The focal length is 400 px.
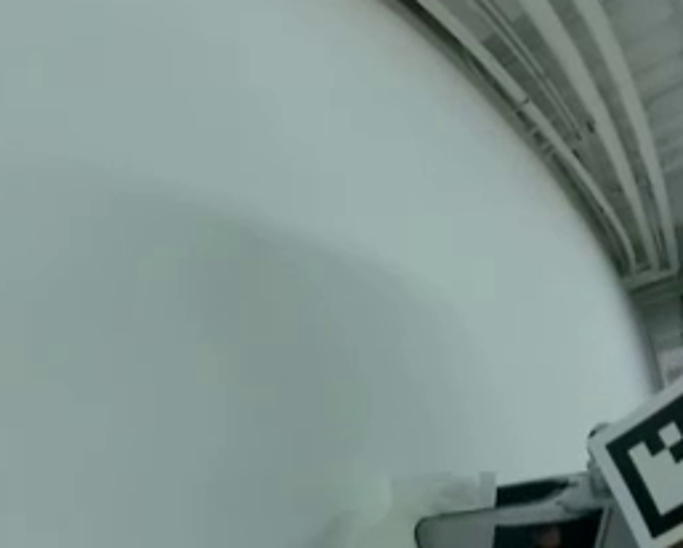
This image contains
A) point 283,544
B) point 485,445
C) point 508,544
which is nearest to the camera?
point 508,544

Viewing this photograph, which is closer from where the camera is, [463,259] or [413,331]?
[413,331]

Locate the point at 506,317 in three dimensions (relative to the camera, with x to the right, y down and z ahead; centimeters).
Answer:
(26.7, 6.2, 65.6)

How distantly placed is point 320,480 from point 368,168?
378 mm

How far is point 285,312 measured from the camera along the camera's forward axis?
30.6 cm

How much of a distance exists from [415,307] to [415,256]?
3.04 inches

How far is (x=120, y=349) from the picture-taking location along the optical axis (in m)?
0.200

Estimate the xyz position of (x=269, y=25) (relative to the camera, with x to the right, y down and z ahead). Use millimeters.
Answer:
(-83, -347, 538)

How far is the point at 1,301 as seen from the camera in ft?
0.535

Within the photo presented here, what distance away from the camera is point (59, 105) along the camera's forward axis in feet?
0.811

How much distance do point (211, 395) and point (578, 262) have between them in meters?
1.590

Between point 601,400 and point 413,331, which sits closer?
point 413,331

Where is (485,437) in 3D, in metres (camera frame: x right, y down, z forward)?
(0.179, 0.185, 0.456)

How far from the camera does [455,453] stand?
396 millimetres

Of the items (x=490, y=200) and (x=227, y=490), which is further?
(x=490, y=200)

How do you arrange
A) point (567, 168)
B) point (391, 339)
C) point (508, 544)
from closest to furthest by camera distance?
point (508, 544) < point (391, 339) < point (567, 168)

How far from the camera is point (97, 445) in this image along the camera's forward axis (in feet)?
0.542

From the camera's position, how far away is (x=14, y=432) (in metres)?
0.139

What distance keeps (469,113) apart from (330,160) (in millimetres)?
820

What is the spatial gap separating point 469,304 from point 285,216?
0.315 meters

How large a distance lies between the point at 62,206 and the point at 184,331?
111 millimetres

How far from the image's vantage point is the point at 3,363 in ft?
0.495

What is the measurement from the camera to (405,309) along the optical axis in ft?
1.421
